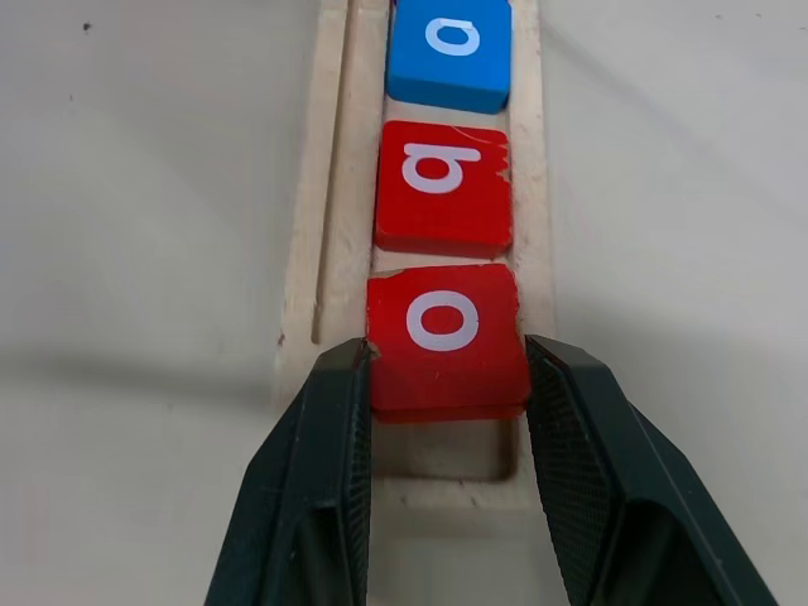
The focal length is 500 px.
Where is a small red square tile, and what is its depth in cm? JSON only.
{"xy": [450, 362], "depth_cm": 9.1}
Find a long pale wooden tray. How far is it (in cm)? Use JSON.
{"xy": [442, 463], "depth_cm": 10.3}
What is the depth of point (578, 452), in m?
0.068
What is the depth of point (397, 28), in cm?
12.8
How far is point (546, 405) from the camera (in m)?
0.083
